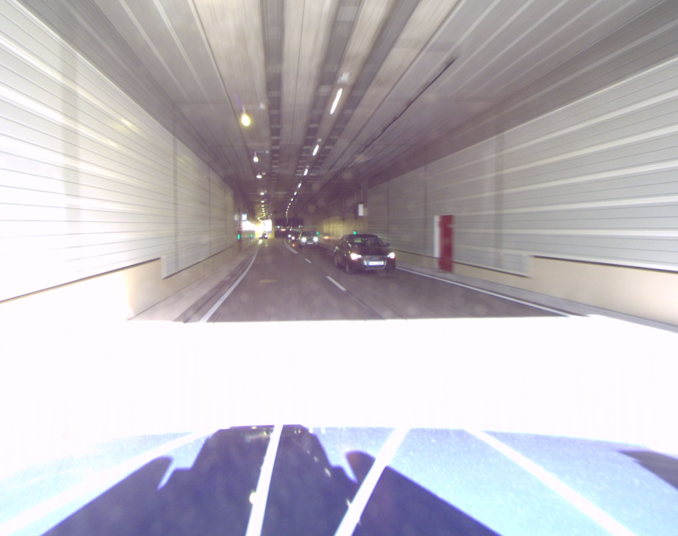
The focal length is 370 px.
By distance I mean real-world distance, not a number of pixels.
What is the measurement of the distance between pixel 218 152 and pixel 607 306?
12827 millimetres

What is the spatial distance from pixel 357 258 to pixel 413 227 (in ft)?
13.5

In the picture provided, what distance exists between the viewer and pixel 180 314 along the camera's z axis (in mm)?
7441

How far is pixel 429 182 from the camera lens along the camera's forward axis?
48.7 feet

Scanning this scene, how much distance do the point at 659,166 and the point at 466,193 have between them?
587cm

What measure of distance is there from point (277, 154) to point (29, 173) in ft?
39.6

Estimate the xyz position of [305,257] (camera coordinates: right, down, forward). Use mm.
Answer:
(-2237, -665, 23513)

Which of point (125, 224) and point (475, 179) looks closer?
point (125, 224)

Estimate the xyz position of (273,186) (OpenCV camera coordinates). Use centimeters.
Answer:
(-469, -575, 2542)

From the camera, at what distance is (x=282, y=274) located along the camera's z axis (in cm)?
1455

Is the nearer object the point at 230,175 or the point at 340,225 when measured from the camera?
the point at 230,175

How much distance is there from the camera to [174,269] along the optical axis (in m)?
9.05

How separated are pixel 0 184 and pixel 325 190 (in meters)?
27.9

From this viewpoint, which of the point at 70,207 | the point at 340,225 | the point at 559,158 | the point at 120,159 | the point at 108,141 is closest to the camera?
the point at 70,207

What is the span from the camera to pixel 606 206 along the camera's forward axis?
7.23 meters

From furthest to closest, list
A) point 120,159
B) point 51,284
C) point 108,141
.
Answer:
point 120,159 > point 108,141 > point 51,284

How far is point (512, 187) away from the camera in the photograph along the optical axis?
9782mm

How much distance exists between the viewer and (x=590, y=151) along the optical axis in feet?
24.5

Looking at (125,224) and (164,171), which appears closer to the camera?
(125,224)

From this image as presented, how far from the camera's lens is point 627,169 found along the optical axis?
6819 mm

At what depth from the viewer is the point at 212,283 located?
11926 millimetres

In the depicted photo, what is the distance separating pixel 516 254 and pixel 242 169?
534 inches

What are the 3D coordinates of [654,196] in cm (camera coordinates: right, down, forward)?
(468, -112, 642)
